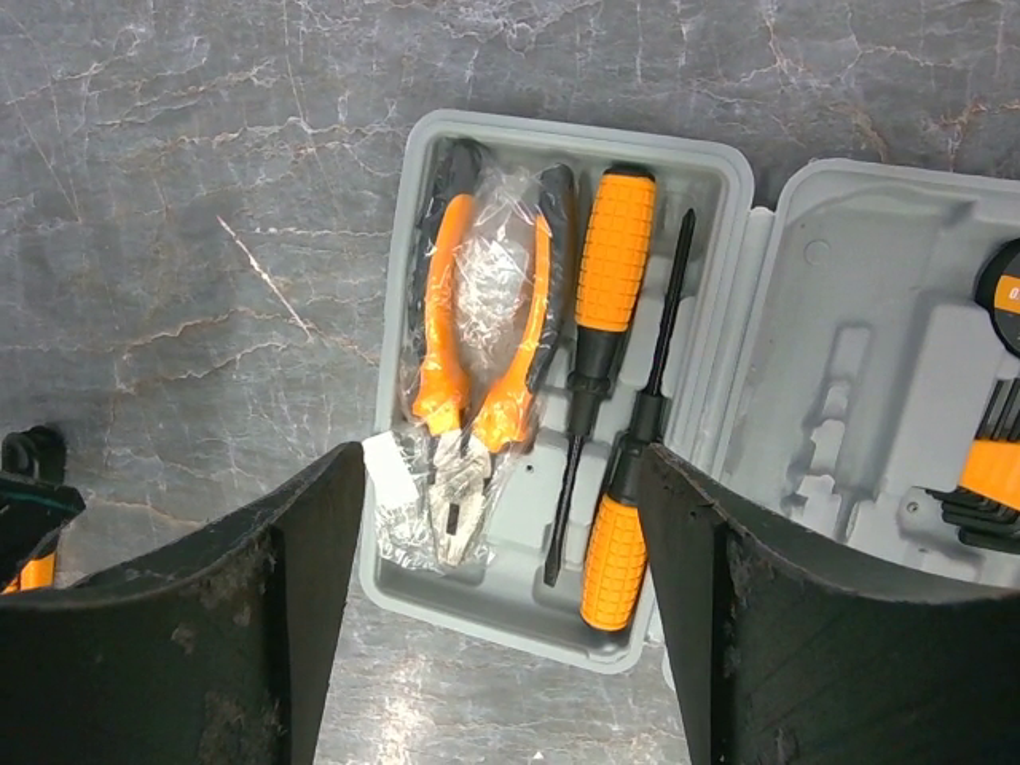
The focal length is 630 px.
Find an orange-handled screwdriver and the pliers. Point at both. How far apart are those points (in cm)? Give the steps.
Orange-handled screwdriver: pixel (617, 557), depth: about 23.4 cm
Pliers: pixel (462, 461), depth: about 24.4 cm
Gap across the image: about 6.8 cm
Depth gap = 24.4 - 23.4 = 1.0 cm
Straight-line distance = sqrt(gap across the image^2 + depth gap^2) = sqrt(6.8^2 + 1.0^2) = 6.9 cm
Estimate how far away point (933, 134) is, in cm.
20.6
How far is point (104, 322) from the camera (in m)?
0.30
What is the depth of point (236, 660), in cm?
7.8
